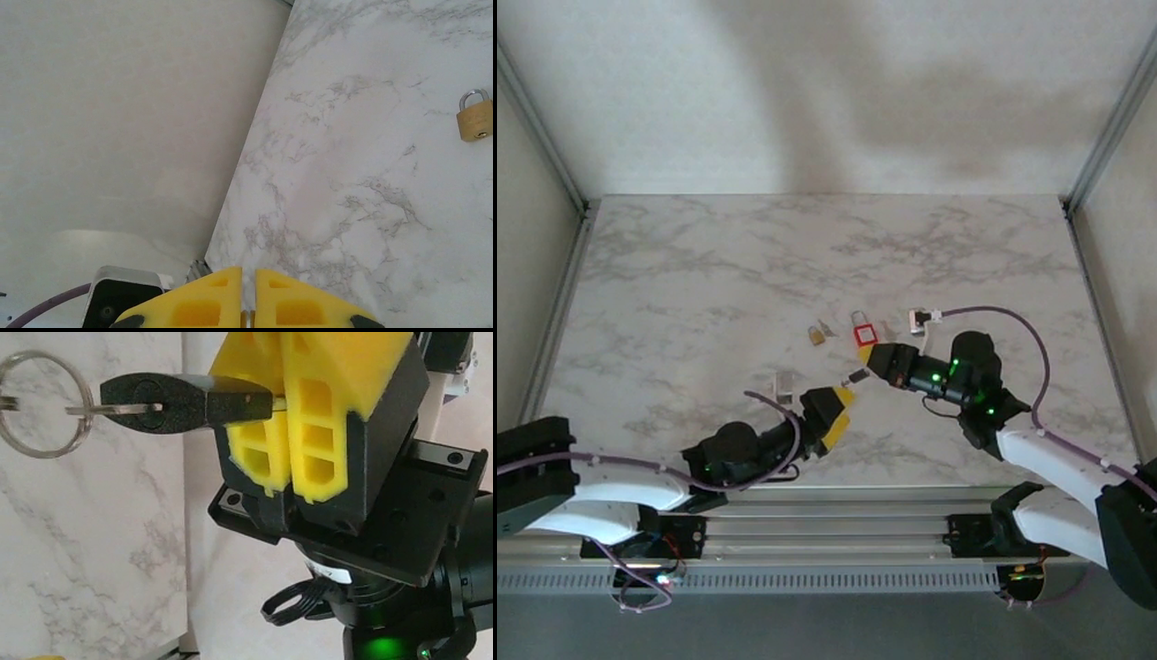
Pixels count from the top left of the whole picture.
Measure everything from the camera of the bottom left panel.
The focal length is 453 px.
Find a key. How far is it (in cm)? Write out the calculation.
Location: (179, 399)
Edges: (192, 375), (192, 430)
Apparent span = 430 - 375 = 55 px
True span ≈ 1.2 cm
Distance = focal length * true span / apparent span = 453 * 1.2 / 55 = 9.9 cm
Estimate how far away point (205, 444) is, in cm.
67.9
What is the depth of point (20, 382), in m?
0.288
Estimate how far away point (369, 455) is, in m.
0.126
